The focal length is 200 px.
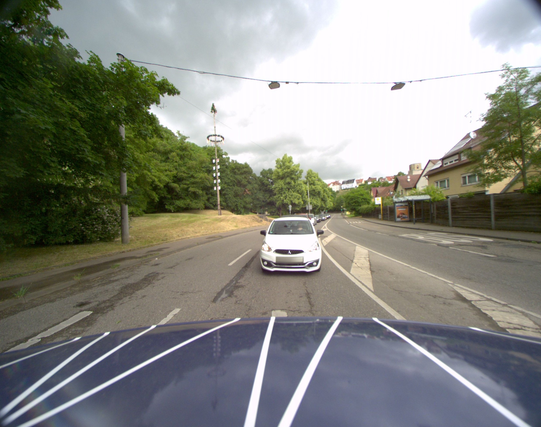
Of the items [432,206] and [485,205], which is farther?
[432,206]

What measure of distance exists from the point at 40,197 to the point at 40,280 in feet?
8.89

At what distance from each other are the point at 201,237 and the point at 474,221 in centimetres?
1839

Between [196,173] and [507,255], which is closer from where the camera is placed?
[507,255]

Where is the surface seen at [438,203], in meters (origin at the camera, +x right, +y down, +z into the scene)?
(14.09, -0.83, 16.44)

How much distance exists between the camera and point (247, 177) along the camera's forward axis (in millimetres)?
62302

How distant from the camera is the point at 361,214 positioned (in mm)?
49274

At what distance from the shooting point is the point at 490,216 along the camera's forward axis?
11.3 metres

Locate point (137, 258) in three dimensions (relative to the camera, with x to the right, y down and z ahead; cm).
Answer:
(-543, 184, 812)

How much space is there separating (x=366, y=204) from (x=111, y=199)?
49.3 m

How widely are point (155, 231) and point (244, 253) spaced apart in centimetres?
977

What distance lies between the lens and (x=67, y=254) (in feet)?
27.9

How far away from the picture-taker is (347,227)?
22.8 m

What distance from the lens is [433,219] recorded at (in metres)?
17.9

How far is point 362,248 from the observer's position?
29.9 feet

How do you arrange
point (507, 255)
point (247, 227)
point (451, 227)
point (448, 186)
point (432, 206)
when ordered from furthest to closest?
point (448, 186)
point (247, 227)
point (432, 206)
point (451, 227)
point (507, 255)

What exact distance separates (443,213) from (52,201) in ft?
75.4

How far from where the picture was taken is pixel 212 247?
10.8m

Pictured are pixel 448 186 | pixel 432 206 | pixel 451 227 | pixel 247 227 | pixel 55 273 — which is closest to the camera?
pixel 55 273

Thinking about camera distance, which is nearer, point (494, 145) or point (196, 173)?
point (494, 145)

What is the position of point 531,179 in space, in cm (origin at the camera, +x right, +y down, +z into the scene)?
(1288, -169, 964)

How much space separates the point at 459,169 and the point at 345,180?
618 inches

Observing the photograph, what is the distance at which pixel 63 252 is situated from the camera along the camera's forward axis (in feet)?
28.7
